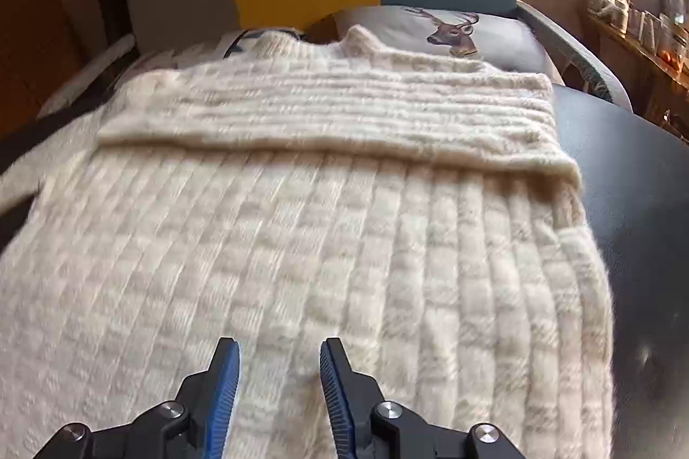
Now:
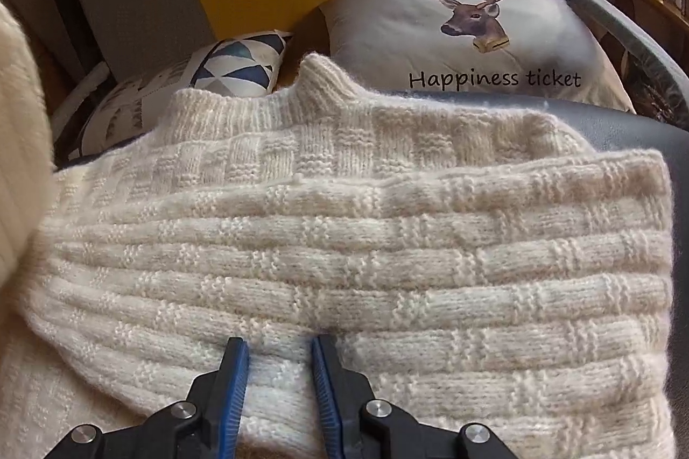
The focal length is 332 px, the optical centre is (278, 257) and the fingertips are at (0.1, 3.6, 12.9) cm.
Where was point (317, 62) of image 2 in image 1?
[359, 29]
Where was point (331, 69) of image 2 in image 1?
[368, 33]
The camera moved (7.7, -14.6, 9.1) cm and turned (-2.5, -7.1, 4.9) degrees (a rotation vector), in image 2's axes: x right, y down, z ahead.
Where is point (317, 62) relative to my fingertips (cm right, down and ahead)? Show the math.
In image 1: (359, 29)
Lens distortion: too large to triangulate
Estimated depth: about 17.4 cm
Right of the camera: about 2.4 cm
Down from the camera: about -11.8 cm
Offset = (right, down, depth) - fingertips = (2.4, -11.8, 17.4) - (0.1, 3.6, 12.9) = (2.3, -15.4, 4.5) cm
Between the fingers? no
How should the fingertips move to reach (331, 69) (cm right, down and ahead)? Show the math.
In image 1: (368, 33)
Lens distortion: too large to triangulate
Estimated depth: about 17.1 cm
Right of the camera: about 3.1 cm
Down from the camera: about -11.1 cm
Offset = (right, down, depth) - fingertips = (3.1, -11.1, 17.1) - (0.1, 3.6, 12.9) = (3.0, -14.7, 4.2) cm
Between the fingers? no
